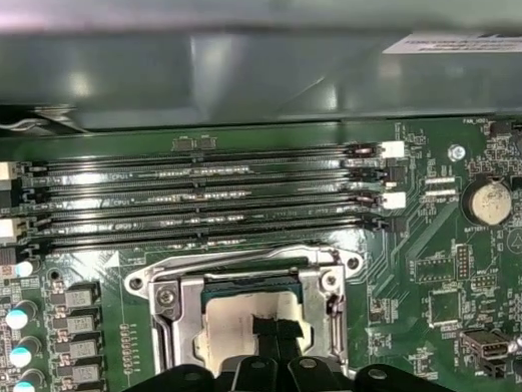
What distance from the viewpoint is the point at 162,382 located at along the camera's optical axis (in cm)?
10.3

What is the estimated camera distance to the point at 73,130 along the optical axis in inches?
6.10

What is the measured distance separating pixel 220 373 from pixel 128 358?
73mm

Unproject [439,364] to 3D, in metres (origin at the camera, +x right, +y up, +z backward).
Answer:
(0.086, -0.081, -0.194)

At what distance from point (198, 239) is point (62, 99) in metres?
0.081

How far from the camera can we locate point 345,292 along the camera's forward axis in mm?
182

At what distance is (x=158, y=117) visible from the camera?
13.9 centimetres

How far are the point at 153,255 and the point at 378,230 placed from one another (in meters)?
0.099

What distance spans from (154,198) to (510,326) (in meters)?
0.182

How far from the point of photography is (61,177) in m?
0.155

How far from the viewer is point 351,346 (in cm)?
18.5

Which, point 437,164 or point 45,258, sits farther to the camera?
point 437,164

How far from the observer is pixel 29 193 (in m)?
0.145

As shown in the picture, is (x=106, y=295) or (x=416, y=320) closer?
(x=106, y=295)

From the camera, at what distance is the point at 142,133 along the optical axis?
0.527 ft

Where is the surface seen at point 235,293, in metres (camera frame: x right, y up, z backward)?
(-0.011, -0.041, -0.167)
